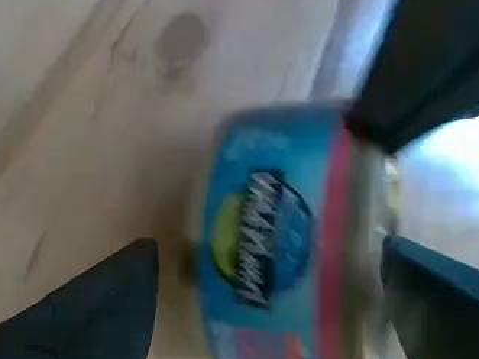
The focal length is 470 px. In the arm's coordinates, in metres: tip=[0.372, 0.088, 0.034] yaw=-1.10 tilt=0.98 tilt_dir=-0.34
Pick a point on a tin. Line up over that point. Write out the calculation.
Tin: at (288, 269)
Where the gripper would land: (278, 255)
Gap right in the image: about -0.004 m
Gap up in the image: about -0.004 m
Image right, in the arm's axes = (cos(yaw), sin(yaw)) = (cos(-1.10), sin(-1.10)) = (0.454, -0.891)
Image up, in the arm's axes = (-sin(yaw), cos(yaw)) = (0.891, 0.454)
Move = gap right * image right + gap up * image up = -0.004 * (0.454, -0.891) + (-0.004) * (0.891, 0.454) = (-0.005, 0.002) m
Goal = tip + move = (0.372, 0.088) + (-0.005, 0.002) = (0.367, 0.090) m
Distance to move = sqrt((-0.005)^2 + 0.002^2) = 0.005 m
Lined up before moving (within 0.02 m)? 0.005 < 0.02, so yes
